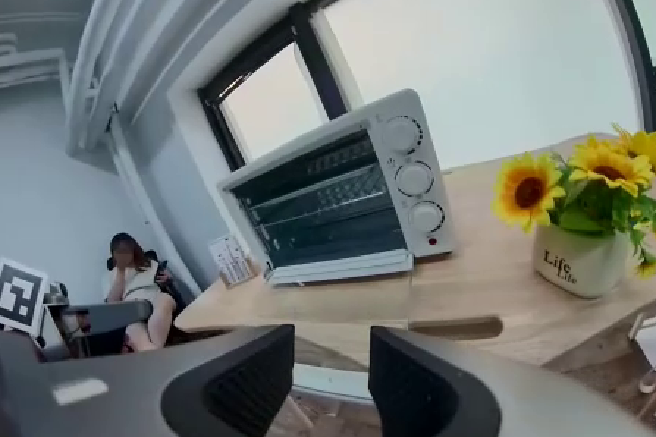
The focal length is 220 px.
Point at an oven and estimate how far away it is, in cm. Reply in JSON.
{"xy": [335, 198], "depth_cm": 38.5}
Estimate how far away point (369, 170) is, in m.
0.341
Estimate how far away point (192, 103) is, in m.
1.311
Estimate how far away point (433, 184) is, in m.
0.288
